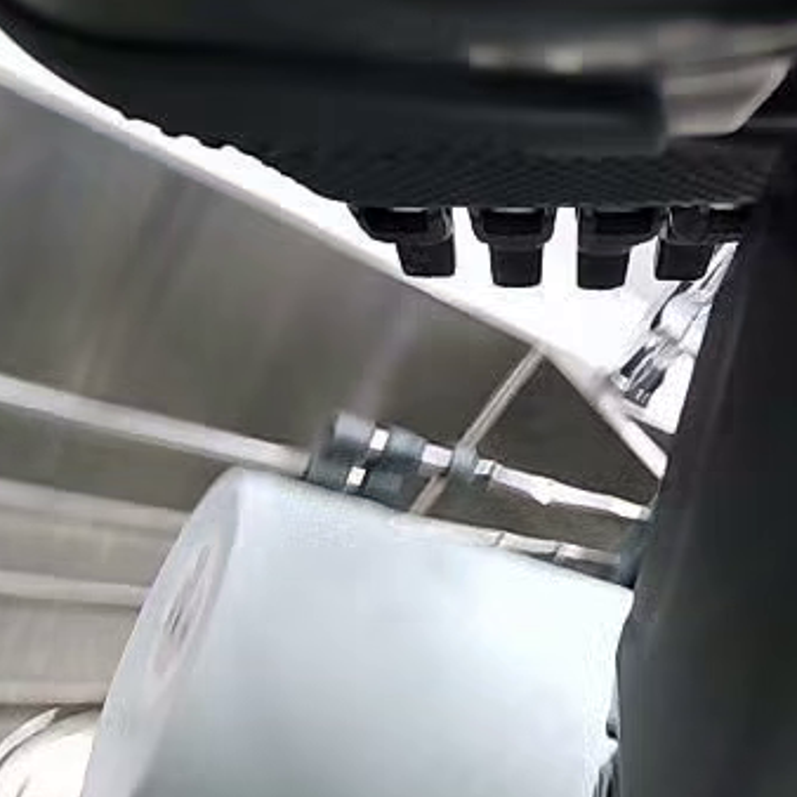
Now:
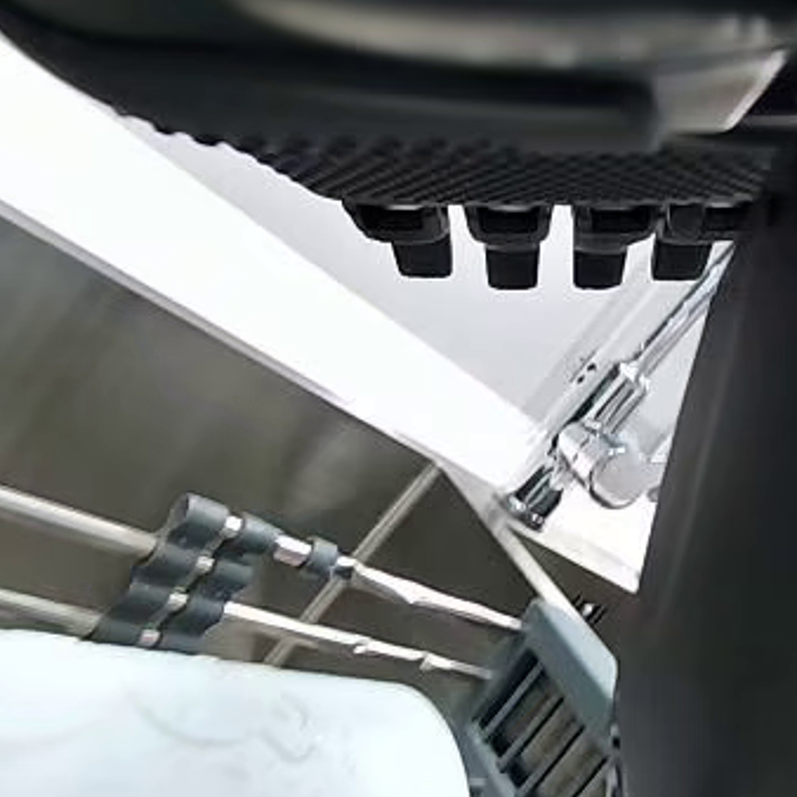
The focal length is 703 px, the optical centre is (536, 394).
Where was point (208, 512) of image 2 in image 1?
[355, 432]
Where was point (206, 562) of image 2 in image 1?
[358, 475]
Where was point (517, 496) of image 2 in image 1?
[622, 373]
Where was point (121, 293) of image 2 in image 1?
[202, 186]
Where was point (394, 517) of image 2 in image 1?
[500, 402]
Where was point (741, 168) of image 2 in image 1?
on the gripper
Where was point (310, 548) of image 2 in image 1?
[450, 457]
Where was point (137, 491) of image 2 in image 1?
[247, 392]
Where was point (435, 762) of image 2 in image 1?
hidden
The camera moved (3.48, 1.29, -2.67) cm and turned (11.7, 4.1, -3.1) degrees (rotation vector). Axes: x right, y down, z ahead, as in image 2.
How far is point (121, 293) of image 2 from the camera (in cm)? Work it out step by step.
In image 1: (202, 186)
Lens distortion: small
Without the rotation = (202, 186) rotated by (-11.7, -4.1, 3.1) degrees = (162, 312)
Disparity in x = 162 - 121 = 41 px
Pixels from centre = 162 - 536 = -374 px
Depth = (focal length * move right - pixels from centre * move ahead) / disparity = (703 * 3.48 - (-374) * (-2.67)) / 41 = (2446.44 - 998.58) / 41 = 1447.86 / 41 = 35.3 cm
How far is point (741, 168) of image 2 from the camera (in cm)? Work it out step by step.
In image 1: it moves with the camera, so can't triangulate
Estimated depth ≈ 6.1 cm
